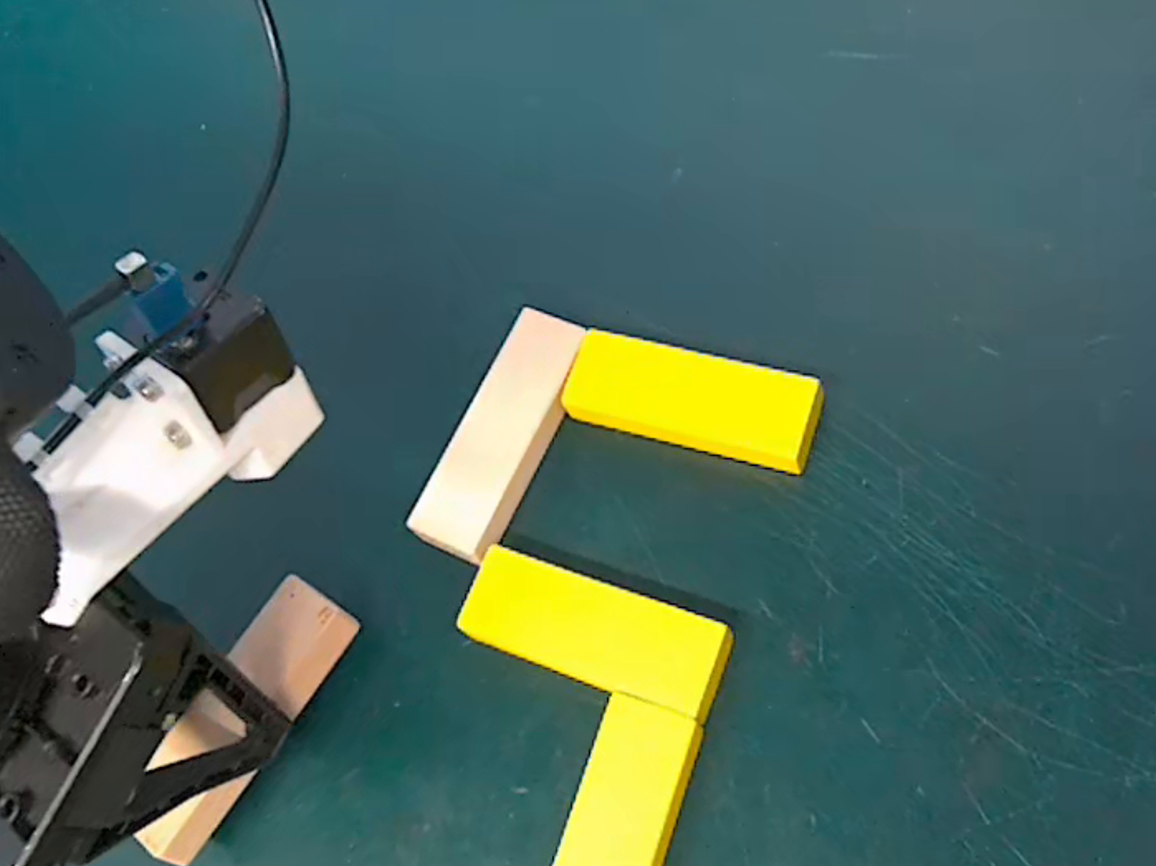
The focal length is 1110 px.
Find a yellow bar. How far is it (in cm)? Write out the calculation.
Position in the image: (539, 612)
Edges: (471, 590), (718, 676)
Size in pixels = √((718 − 471)² + (676 − 590)²) = 262 px
Physical size ≈ 9.1 cm
Distance from the camera = focal length × physical size / size in pixels = 1110 × 9.1 / 262 = 38.6 cm
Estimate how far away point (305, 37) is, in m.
0.528
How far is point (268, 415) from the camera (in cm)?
31.5
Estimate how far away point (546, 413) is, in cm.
41.0
